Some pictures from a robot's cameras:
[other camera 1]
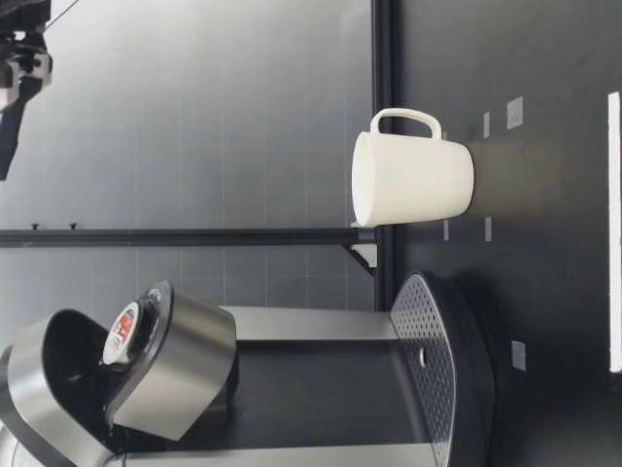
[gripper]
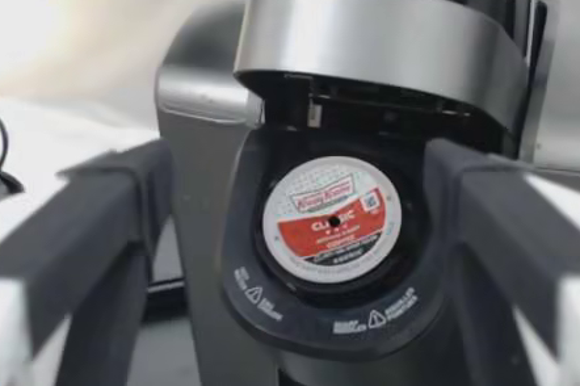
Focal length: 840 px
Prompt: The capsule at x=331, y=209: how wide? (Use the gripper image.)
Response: 5.1 centimeters.

